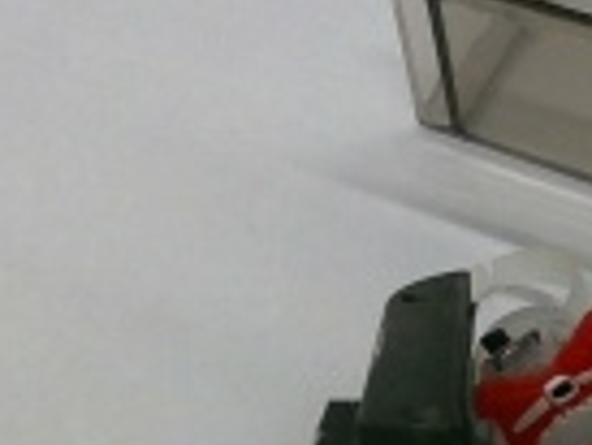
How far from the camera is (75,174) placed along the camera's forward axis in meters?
0.151

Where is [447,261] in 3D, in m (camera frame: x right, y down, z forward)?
(0.021, 0.005, 0.127)

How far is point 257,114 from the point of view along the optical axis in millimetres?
151

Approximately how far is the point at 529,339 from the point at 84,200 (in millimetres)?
83

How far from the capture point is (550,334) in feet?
0.275

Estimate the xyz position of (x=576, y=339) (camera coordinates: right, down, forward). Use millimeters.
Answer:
(25, 10, 81)

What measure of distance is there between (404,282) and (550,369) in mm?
45

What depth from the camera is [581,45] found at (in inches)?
4.20

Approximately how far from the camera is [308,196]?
139 mm

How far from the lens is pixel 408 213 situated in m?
0.133

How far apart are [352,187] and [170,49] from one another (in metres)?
0.045

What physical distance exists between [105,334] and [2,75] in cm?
5.7

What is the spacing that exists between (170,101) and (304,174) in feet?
0.092

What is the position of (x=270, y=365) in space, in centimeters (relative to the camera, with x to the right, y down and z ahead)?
(-0.3, 1.9, 12.3)

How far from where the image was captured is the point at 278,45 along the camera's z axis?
0.159 m

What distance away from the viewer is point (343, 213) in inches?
5.34

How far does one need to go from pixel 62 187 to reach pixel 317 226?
4.0 cm

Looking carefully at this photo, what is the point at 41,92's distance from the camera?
0.538ft
